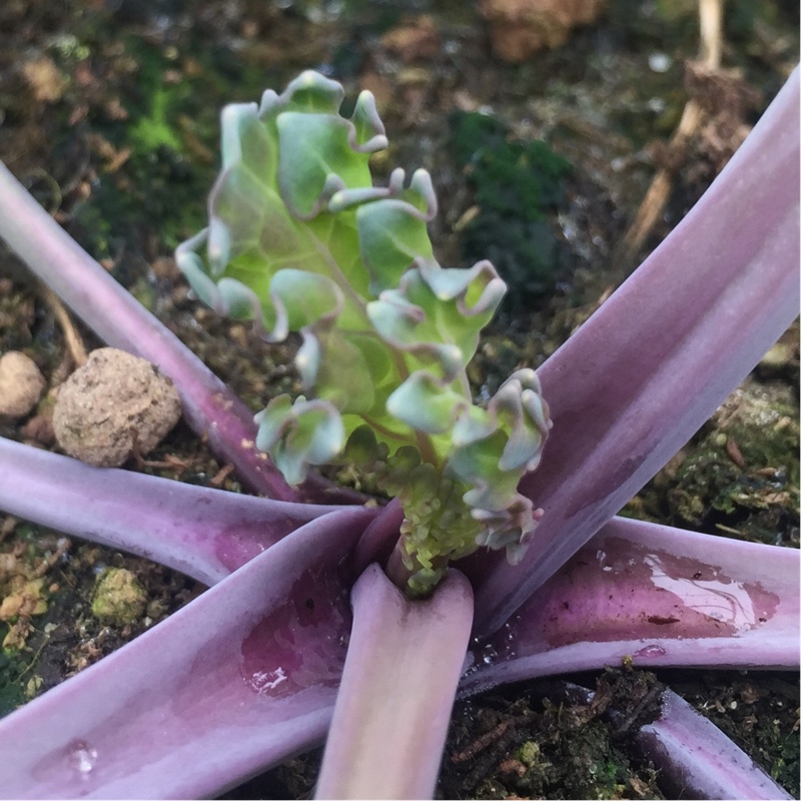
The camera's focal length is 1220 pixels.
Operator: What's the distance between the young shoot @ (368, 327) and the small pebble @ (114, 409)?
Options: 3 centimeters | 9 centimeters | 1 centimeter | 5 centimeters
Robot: 5 centimeters
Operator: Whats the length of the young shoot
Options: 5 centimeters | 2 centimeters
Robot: 5 centimeters
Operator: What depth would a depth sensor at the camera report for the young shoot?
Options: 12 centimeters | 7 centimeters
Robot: 12 centimeters
